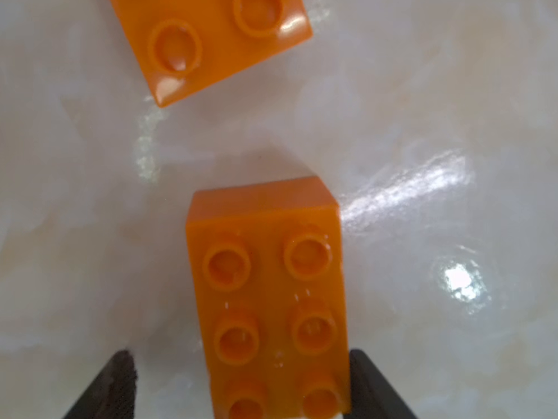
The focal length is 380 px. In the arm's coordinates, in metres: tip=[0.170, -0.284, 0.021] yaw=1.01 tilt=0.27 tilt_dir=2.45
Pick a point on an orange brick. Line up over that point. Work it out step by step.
Orange brick: pixel (271, 303)
Spot straight below the gripper: (243, 367)
Error right in the image ~ 0.006 m
Error up in the image ~ 0.025 m
Image right, in the arm's axes = (cos(yaw), sin(yaw)) = (cos(1.01), sin(1.01)) = (0.532, 0.847)
Image up, in the arm's axes = (-sin(yaw), cos(yaw)) = (-0.847, 0.532)
Move = error right * image right + error up * image up = 0.006 * (0.532, 0.847) + 0.025 * (-0.847, 0.532) = (-0.018, 0.018) m
Goal = tip + move = (0.170, -0.284) + (-0.018, 0.018) = (0.152, -0.266) m
Length of the move = sqrt((-0.018)**2 + 0.018**2) = 0.025 m
Lined up before moving (within 0.02 m)? 0.025 >= 0.02, so no
